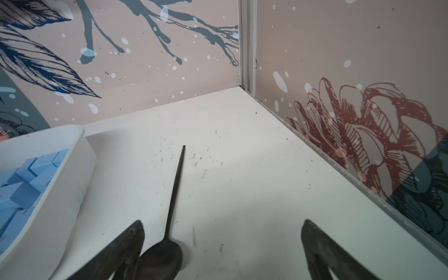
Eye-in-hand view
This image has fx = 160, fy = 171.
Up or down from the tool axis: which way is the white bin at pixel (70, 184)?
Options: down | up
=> down
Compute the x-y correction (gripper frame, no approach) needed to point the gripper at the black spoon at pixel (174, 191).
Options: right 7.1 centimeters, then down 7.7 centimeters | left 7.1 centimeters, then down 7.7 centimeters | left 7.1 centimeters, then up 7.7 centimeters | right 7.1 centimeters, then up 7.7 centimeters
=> left 7.1 centimeters, then down 7.7 centimeters
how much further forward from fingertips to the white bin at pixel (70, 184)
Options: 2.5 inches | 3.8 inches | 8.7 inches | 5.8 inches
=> 3.8 inches
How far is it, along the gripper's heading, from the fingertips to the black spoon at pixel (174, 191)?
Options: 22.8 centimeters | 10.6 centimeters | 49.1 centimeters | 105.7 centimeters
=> 10.6 centimeters
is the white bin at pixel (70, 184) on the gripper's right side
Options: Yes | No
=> No
